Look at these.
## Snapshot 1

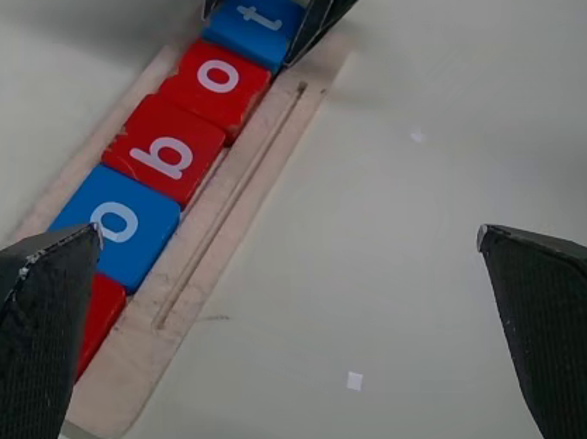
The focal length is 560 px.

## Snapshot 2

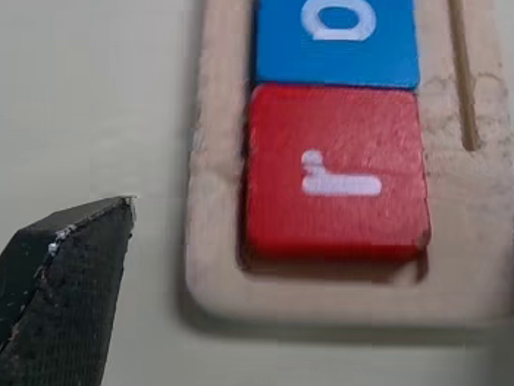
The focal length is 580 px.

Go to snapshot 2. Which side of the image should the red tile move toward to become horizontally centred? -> left
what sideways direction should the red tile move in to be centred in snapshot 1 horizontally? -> right
